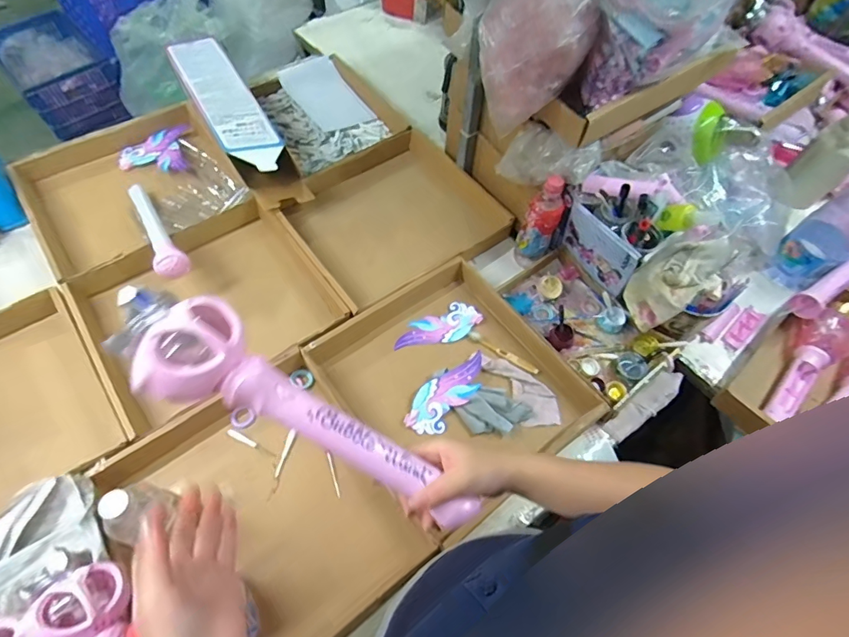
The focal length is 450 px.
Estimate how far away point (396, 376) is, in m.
0.732
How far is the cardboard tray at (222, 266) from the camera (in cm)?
81.3
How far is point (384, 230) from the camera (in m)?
0.895
